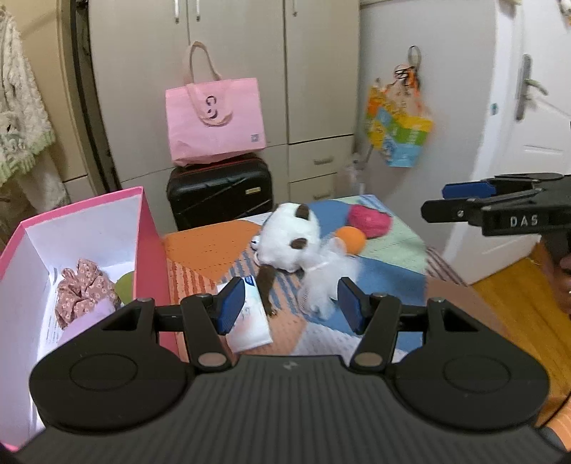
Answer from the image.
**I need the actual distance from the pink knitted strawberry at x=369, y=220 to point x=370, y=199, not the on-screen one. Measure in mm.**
~121 mm

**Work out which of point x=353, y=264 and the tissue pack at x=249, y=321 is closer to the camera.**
the tissue pack at x=249, y=321

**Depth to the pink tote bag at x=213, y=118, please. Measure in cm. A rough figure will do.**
~79 cm

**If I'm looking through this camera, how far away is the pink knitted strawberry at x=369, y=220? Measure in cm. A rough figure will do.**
~35 cm

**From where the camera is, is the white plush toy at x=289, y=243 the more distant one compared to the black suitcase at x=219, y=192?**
no

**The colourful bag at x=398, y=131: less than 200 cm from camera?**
yes

